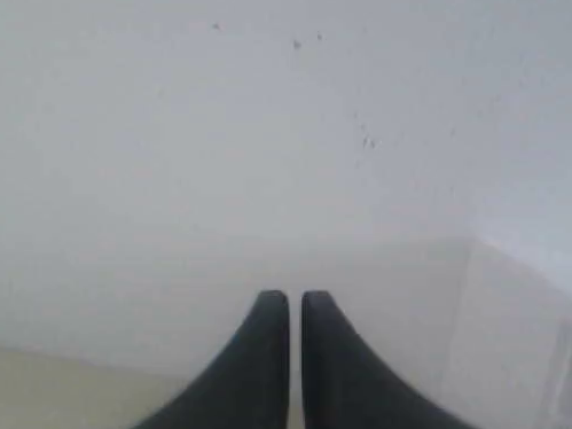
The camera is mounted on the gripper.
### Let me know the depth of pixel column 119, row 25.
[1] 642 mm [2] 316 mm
1

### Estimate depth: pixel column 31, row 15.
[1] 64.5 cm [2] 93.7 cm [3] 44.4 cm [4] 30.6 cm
1

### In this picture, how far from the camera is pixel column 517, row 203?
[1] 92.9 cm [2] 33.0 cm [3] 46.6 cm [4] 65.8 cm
4

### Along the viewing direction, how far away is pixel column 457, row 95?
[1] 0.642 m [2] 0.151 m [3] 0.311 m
1

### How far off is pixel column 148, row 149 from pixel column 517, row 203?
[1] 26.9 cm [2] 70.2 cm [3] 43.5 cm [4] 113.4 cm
3

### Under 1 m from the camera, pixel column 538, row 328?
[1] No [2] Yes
2

